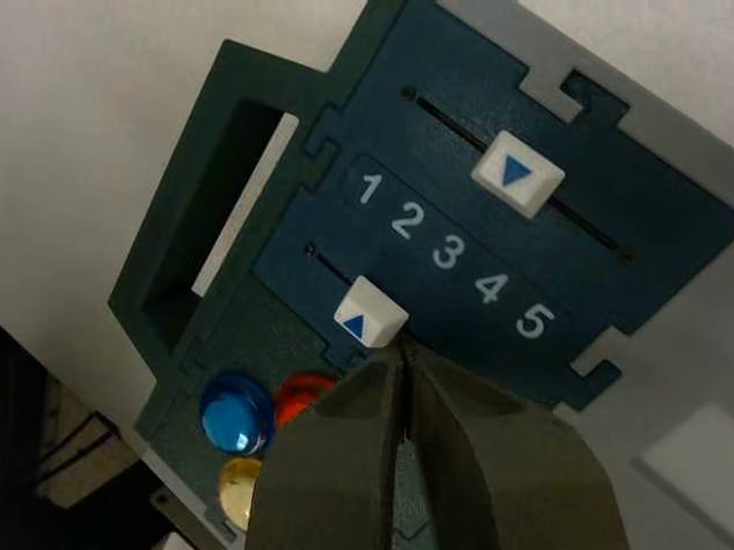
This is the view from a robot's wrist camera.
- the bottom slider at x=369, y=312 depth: 141 millimeters
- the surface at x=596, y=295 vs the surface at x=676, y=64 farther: the surface at x=676, y=64
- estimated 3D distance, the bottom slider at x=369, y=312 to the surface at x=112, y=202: 236 millimeters
